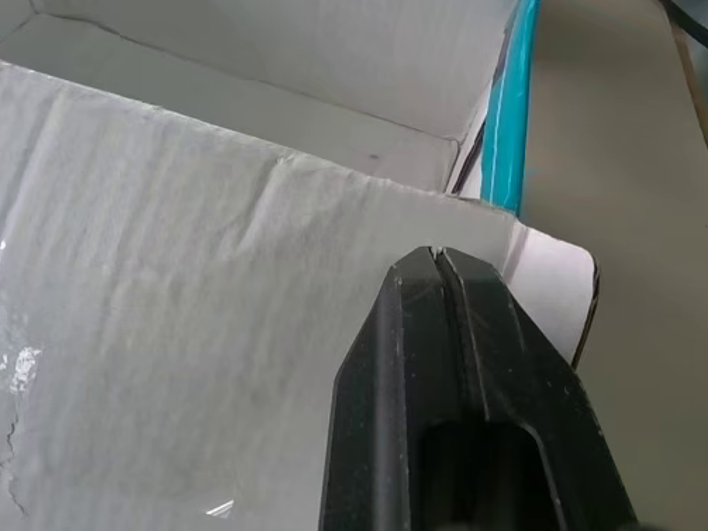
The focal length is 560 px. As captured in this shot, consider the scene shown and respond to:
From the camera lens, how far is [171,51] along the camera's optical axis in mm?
255

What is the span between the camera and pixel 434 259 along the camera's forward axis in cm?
9.8

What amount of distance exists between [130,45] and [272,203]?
19.7 centimetres

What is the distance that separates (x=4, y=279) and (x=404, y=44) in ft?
0.559

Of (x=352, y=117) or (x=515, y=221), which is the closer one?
(x=515, y=221)

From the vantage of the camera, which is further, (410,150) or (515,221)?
(410,150)

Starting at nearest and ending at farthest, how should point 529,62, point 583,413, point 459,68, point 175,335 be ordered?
point 583,413, point 175,335, point 529,62, point 459,68

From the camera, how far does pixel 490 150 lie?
125 mm

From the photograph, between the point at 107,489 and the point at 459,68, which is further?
the point at 459,68

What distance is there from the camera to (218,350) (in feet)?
0.332

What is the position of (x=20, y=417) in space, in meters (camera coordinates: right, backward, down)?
(-0.058, -0.101, 0.027)

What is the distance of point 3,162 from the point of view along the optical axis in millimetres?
103

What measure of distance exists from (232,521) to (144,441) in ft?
0.071

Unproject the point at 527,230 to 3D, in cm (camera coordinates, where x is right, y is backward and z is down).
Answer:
(3.5, -10.8, -0.7)

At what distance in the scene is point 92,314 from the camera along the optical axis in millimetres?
101

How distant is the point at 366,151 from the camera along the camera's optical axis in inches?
9.37

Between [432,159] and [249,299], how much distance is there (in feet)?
0.519

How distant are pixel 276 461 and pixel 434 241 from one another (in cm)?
5.0

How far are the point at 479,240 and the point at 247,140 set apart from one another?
4.8 cm

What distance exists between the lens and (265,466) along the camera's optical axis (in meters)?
0.102

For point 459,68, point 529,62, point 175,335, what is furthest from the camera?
point 459,68

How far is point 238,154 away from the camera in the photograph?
10.3 cm

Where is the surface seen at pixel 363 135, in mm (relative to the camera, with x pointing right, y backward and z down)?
(5, -244, -58)
